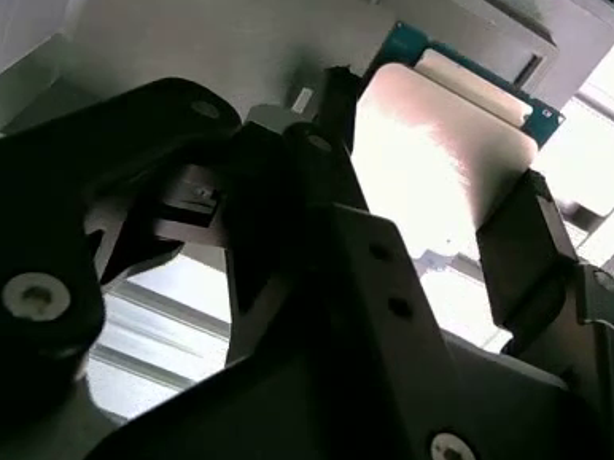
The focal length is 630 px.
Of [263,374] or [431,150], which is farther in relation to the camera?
[431,150]

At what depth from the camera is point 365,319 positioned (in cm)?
7.6

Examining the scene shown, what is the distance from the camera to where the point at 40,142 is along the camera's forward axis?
0.090 metres

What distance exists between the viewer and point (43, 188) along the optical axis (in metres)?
0.083

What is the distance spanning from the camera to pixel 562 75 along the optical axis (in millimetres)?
182

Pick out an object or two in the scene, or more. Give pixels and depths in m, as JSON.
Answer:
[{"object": "cpu", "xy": [455, 132], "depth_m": 0.138}]

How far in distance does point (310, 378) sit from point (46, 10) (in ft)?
0.455

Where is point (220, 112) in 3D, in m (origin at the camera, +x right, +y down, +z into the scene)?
(-0.015, -0.021, 0.112)

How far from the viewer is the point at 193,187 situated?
10.9cm

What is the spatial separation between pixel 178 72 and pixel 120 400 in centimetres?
16.3

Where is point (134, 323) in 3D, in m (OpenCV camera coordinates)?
(-0.069, 0.037, 0.266)

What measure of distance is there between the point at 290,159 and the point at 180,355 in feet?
0.607

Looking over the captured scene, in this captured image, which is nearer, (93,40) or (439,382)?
(439,382)

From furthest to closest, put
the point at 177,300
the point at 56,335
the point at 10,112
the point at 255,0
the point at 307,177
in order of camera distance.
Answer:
the point at 177,300, the point at 10,112, the point at 255,0, the point at 307,177, the point at 56,335

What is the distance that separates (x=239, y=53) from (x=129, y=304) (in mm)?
118

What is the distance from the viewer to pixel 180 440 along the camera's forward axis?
0.209ft

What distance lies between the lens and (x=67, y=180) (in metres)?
0.085

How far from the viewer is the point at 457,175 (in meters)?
0.143
